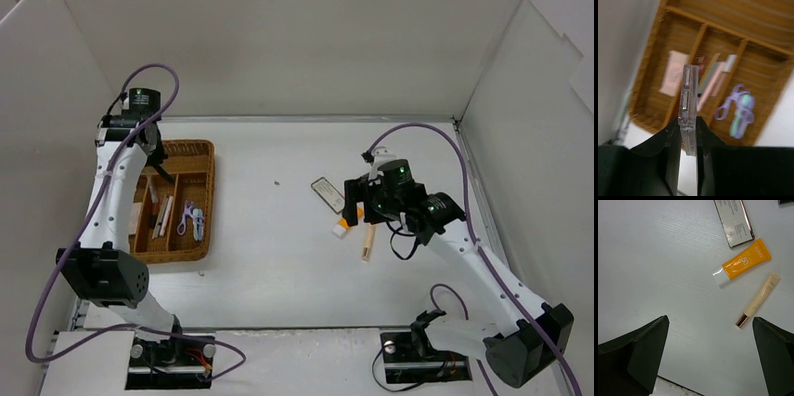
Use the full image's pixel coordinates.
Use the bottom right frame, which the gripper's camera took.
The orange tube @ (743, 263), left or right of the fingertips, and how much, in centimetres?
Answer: right by 6.3 centimetres
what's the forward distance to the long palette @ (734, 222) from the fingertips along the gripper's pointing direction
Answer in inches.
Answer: 9.2 inches
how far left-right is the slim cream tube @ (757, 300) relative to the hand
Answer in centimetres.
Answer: right by 9.1 centimetres
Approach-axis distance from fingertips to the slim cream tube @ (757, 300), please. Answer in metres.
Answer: 0.117 metres
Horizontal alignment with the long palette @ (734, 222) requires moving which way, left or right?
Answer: right
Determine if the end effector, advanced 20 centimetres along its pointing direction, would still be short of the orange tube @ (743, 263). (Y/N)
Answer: N
